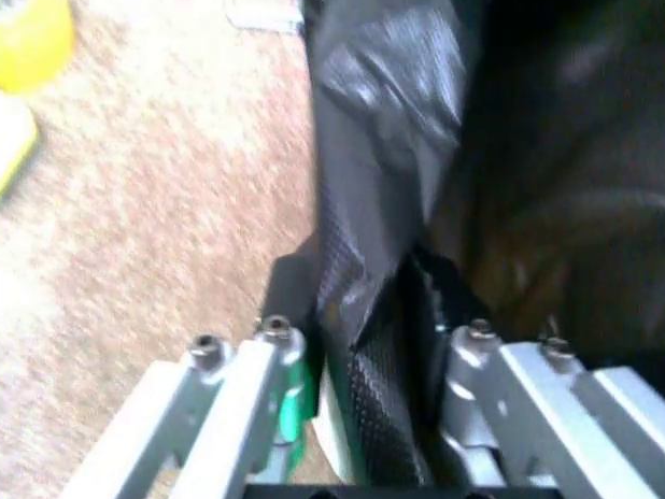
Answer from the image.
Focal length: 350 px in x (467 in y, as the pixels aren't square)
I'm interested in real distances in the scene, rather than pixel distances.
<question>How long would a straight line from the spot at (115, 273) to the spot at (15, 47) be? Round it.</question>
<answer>0.17 m</answer>
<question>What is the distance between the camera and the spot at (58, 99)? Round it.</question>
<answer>0.32 m</answer>
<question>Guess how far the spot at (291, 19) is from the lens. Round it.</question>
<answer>0.44 m</answer>
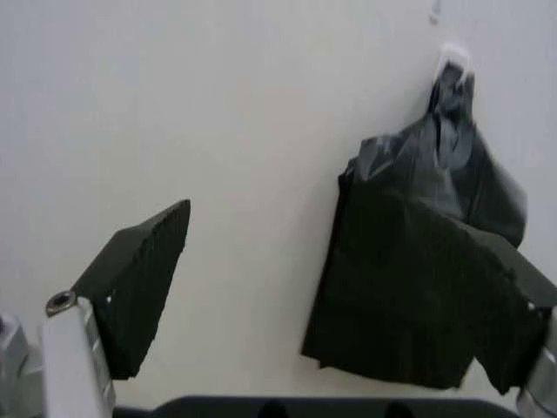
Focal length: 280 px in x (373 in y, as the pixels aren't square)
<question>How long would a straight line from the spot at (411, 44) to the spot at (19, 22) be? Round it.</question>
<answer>0.57 m</answer>
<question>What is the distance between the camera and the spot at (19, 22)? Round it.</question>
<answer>0.38 m</answer>
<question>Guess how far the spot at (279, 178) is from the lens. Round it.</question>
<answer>0.47 m</answer>
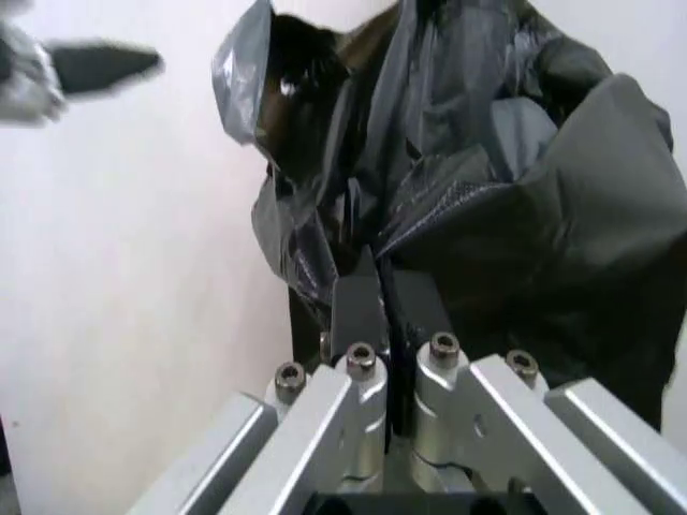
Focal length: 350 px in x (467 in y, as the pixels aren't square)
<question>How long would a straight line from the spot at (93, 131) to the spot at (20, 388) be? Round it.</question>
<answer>0.37 m</answer>
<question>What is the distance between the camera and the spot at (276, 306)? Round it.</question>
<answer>0.41 m</answer>
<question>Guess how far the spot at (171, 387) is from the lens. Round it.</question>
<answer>0.48 m</answer>
